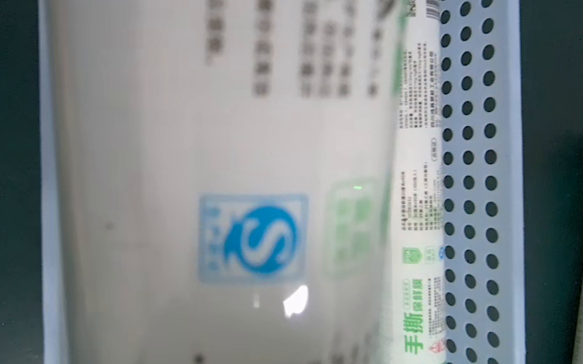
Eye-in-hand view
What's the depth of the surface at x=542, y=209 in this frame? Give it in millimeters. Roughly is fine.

approximately 387 mm

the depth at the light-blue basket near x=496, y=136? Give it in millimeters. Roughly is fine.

approximately 264 mm

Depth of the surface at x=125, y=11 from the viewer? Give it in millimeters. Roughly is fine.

approximately 47 mm

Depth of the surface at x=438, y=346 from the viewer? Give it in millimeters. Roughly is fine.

approximately 280 mm

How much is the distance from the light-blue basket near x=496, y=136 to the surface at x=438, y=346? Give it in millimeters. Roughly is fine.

approximately 123 mm

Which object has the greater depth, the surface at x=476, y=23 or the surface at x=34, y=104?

the surface at x=476, y=23

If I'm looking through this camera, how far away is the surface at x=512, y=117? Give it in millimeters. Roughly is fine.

approximately 256 mm

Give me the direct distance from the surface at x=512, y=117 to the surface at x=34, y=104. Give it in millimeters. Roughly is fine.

approximately 267 mm

